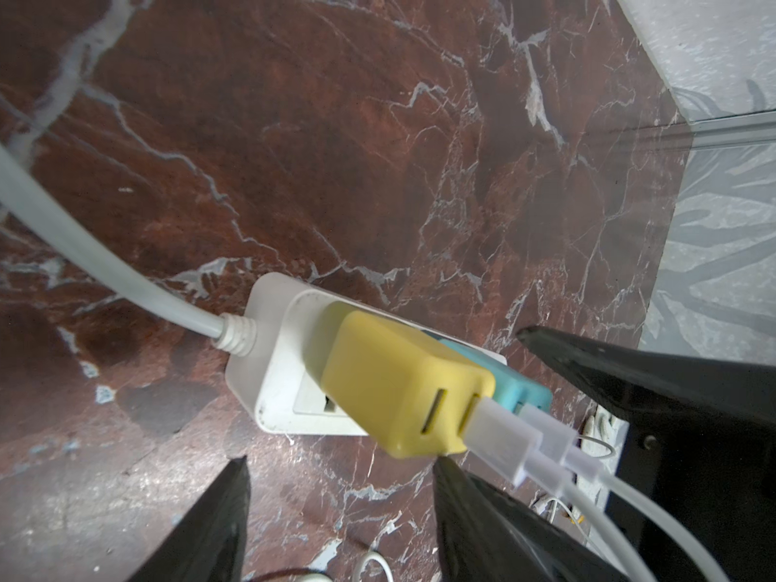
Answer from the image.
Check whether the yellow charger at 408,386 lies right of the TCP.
Yes
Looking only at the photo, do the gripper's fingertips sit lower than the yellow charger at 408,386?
Yes.
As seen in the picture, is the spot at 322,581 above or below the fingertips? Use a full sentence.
The spot at 322,581 appears below the fingertips in the picture.
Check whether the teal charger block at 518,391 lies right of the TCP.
Yes
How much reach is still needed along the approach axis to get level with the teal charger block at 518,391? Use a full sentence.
The forward distance from the fingertips along the tool axis to the teal charger block at 518,391 is 0.021 meters.
